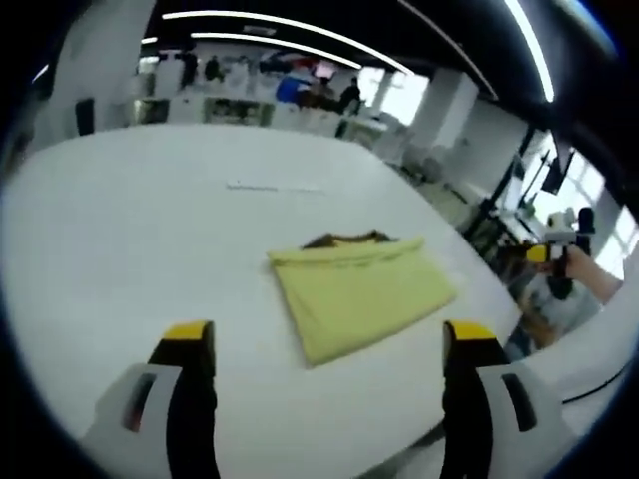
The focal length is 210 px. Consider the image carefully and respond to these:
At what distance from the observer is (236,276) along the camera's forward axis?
0.290m

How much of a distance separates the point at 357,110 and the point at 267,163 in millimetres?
3244

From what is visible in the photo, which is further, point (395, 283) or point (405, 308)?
point (395, 283)

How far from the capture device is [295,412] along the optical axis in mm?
171

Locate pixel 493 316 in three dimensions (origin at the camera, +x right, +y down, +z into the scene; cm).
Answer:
(42.2, 21.1, 38.6)

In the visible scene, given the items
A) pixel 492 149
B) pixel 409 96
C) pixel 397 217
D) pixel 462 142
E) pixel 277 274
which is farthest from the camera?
pixel 409 96

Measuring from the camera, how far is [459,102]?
294.3 centimetres

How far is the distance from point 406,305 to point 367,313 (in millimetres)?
85

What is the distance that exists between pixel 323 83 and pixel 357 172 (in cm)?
471.0

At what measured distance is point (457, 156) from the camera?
4022mm

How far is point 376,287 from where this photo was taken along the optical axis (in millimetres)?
355

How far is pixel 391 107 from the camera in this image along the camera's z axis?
17.078ft

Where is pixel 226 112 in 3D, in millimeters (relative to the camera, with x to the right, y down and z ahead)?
(-2134, -2553, 3549)

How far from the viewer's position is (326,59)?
5.195 metres

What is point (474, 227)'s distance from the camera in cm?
80.4

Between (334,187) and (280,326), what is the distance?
0.458 metres

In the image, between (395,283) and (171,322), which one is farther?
(395,283)

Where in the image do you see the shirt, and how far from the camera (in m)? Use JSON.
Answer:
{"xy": [356, 289], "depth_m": 0.339}
